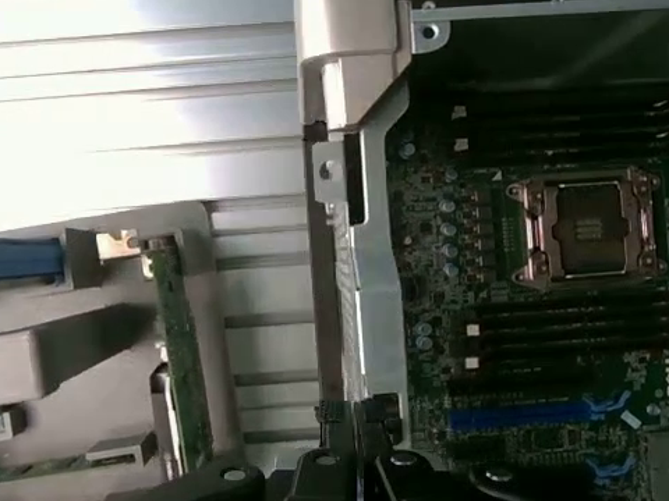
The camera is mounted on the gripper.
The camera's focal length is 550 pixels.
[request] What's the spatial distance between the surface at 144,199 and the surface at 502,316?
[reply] 25.0 centimetres or so.
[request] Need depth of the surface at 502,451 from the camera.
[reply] Approximately 36.2 centimetres.
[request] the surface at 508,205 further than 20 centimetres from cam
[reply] yes
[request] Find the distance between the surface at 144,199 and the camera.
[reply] Around 36.7 centimetres.
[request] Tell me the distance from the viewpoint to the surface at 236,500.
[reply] Estimated at 9.2 centimetres.
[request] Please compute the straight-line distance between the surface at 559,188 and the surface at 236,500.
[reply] Just about 32.4 centimetres.
